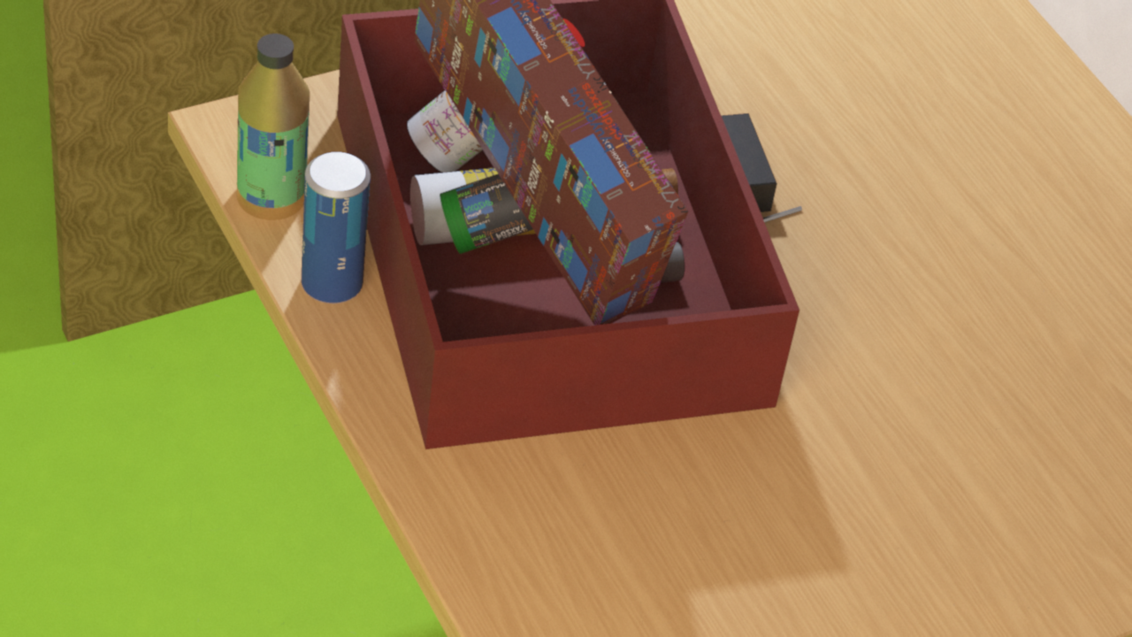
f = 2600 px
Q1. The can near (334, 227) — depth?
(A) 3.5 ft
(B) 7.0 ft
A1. (B)

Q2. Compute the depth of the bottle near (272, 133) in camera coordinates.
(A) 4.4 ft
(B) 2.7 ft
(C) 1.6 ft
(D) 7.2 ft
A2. (D)

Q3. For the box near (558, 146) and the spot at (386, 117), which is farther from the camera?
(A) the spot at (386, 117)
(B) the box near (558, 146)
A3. (A)

